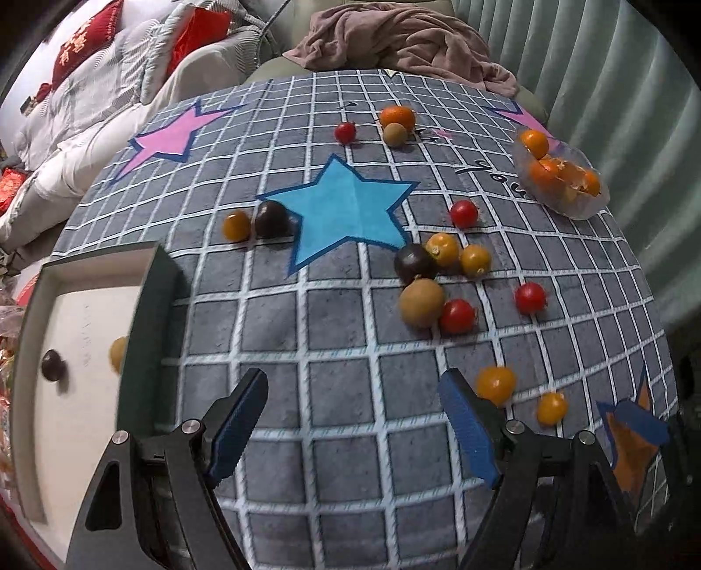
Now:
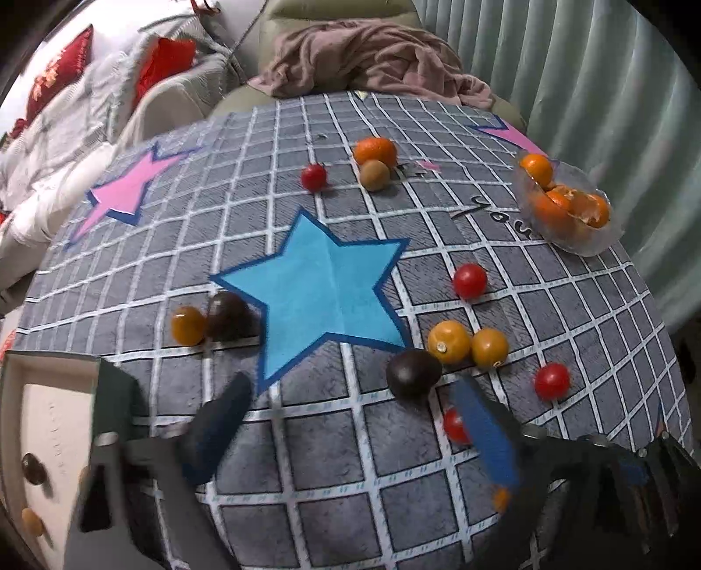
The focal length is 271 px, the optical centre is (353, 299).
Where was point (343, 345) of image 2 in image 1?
[360, 244]
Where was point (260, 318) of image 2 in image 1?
[295, 224]
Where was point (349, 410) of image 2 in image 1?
[360, 290]
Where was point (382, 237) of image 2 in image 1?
[397, 179]
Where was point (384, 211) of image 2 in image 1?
[400, 162]
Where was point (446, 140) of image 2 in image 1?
[462, 116]
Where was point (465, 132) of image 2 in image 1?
[481, 111]
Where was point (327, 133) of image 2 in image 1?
[357, 101]
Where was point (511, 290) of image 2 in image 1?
[500, 228]
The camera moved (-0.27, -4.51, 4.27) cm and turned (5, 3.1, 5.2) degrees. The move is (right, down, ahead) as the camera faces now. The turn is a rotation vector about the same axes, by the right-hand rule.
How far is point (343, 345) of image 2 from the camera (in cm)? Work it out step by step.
Match in image 1: (360, 244)
Lens distortion: small
Without the rotation = (360, 244) rotated by (-5, -3.1, -5.2) degrees = (341, 268)
Parallax in y = 268 - 345 = -77 px
Pixels from centre = 268 - 299 = -31 px
Depth = (focal length * move down - pixels from centre * move ahead) / parallax = (271 * (-4.51) - (-31) * 4.27) / (-77) = (-1222.21 - (-132.37)) / (-77) = -1089.84 / (-77) = 14.2 cm
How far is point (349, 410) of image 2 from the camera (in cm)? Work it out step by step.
Match in image 1: (360, 290)
Lens distortion: small
Without the rotation = (360, 290) rotated by (-5, -3.1, -5.2) degrees = (346, 314)
Parallax in y = 314 - 410 = -96 px
Pixels from centre = 314 - 299 = 15 px
Depth = (focal length * move down - pixels from centre * move ahead) / parallax = (271 * (-4.51) - 15 * 4.27) / (-96) = (-1222.21 - 64.05) / (-96) = -1286.26 / (-96) = 13.4 cm
